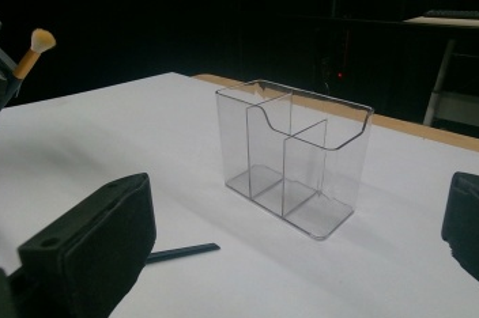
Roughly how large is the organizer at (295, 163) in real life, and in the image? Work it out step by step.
Real size ≈ 13.2 cm
Edges: (221, 142), (359, 177)
Apparent size = √((359 - 221)² + (177 - 142)²) = 142 px
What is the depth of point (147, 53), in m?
1.244
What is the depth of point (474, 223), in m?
0.076
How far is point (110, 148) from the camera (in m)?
0.389
